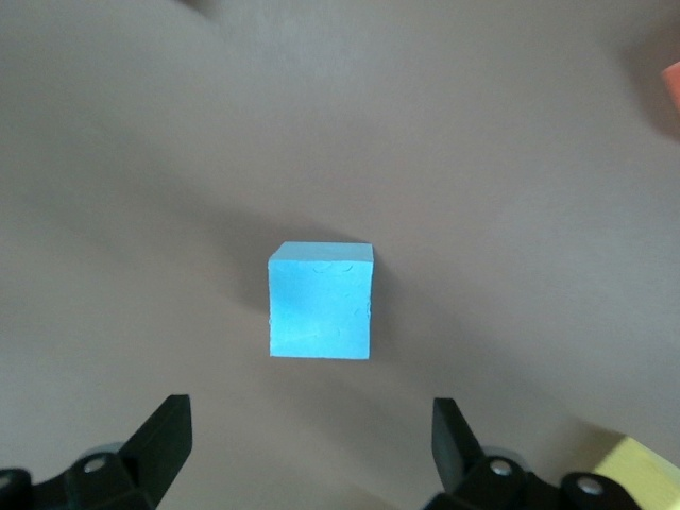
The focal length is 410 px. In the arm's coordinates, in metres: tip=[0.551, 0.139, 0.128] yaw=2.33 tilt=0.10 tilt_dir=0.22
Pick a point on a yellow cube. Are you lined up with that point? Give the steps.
Yellow cube: at (636, 466)
Spot straight below the gripper: (329, 333)
Error right in the picture ≈ 0.216 m
Error up in the picture ≈ -0.117 m
Picture right, in the arm's axes = (cos(yaw), sin(yaw)) = (cos(2.33), sin(2.33)) = (-0.688, 0.725)
Picture up, in the arm's axes = (-sin(yaw), cos(yaw)) = (-0.725, -0.688)
Move = error right × picture right + error up × picture up = 0.216 × (-0.688, 0.725) + (-0.117) × (-0.725, -0.688) = (-0.064, 0.237) m
Goal = tip + move = (0.551, 0.139) + (-0.064, 0.237) = (0.487, 0.376) m
Distance to move = √((-0.064)² + 0.237²) = 0.245 m
Lined up (within 0.02 m)? 0.245 ≥ 0.02, so no
